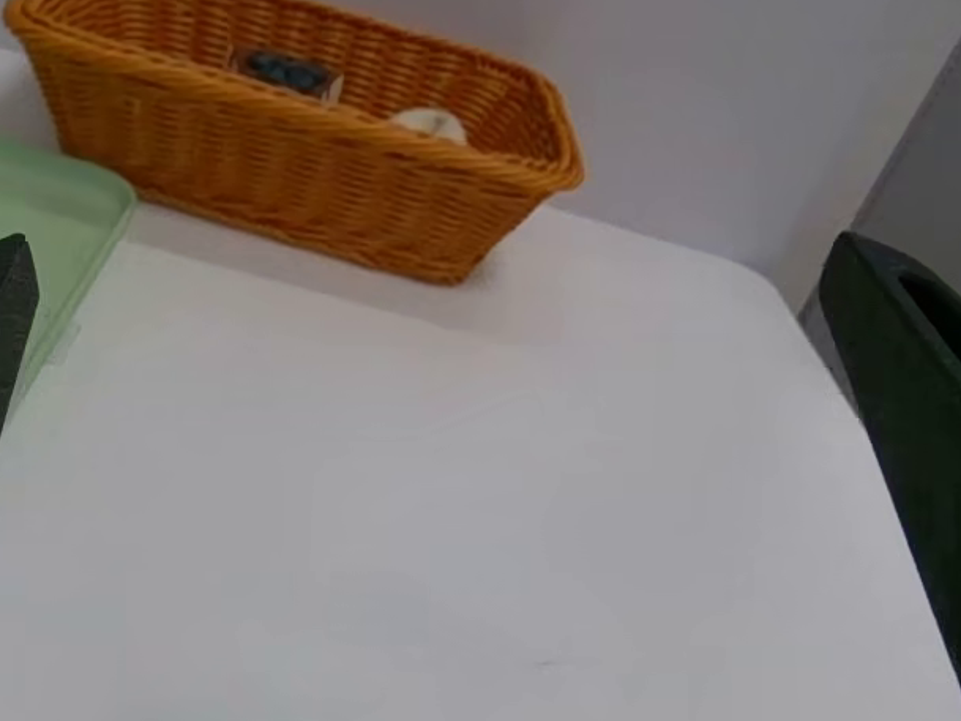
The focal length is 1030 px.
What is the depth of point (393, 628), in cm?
33.2
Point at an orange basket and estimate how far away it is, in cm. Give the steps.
Pixel: (303, 172)
Endpoints: (19, 38), (548, 195)
Size in the image = √((548 − 19)² + (195 − 38)²) = 552 px
True size ≈ 25.3 cm
Distance from the camera = focal length × true size ÷ size in the image = 1030 × 25.3 ÷ 552 = 47.2 cm
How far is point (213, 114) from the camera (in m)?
0.482
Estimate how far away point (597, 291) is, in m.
0.593
